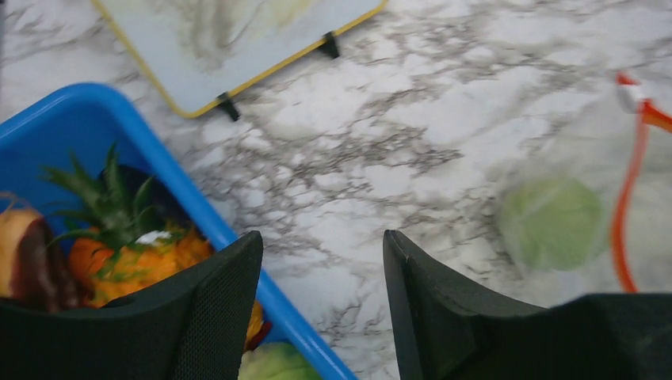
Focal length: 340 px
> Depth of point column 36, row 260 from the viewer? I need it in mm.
It's 272mm away.
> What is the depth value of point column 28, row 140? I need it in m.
Close to 0.281m.
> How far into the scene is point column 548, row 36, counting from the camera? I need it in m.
It's roughly 0.470m from the lens.
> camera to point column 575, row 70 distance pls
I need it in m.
Estimated at 0.459m.
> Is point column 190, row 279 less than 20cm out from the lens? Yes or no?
Yes
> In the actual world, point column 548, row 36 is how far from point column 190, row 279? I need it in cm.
It's about 55.7cm.
